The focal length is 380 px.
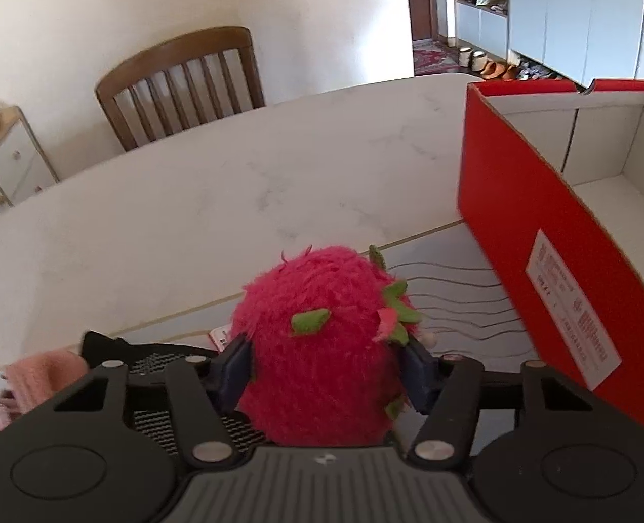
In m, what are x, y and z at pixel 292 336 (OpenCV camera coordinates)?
(-0.009, 0.024, 0.120)

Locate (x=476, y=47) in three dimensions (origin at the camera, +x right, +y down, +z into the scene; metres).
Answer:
(1.033, -1.425, 2.105)

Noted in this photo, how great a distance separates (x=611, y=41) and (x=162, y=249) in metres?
2.023

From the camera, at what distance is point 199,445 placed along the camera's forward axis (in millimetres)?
62

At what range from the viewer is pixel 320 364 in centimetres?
11.7

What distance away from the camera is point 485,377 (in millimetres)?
88

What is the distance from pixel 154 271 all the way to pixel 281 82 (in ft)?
2.967

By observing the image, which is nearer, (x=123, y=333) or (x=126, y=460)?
(x=126, y=460)

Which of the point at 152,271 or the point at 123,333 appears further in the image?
the point at 152,271

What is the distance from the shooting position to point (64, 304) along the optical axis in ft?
0.918

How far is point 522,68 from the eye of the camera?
1847mm

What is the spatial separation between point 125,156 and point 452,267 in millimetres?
423

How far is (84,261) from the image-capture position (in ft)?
1.028

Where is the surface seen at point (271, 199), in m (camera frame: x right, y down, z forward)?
(-0.044, -0.053, 0.322)

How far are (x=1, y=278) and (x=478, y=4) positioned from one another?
102.58 inches

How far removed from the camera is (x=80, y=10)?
713 millimetres

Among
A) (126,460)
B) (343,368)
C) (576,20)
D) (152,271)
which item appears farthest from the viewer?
(576,20)

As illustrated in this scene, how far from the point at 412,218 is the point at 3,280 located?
1.443 ft

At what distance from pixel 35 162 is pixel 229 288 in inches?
43.71

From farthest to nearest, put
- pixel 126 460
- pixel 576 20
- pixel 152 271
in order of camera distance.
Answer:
pixel 576 20 → pixel 152 271 → pixel 126 460

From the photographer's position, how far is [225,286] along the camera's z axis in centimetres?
26.5

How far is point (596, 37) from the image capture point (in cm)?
124.5

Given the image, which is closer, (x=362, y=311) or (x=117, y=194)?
(x=362, y=311)
